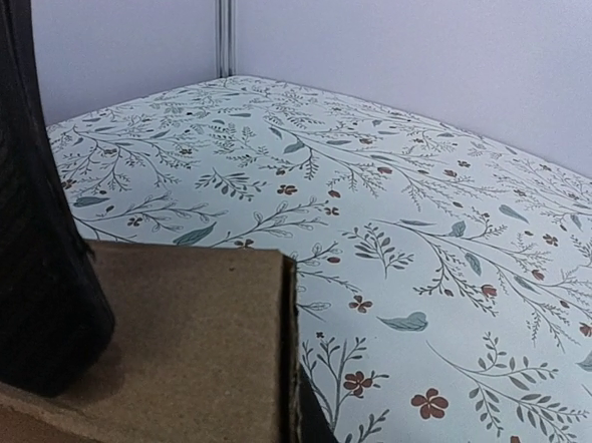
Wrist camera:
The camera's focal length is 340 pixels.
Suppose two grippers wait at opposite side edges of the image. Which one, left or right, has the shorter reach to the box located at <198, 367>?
left
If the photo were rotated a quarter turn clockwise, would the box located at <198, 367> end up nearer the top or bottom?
top
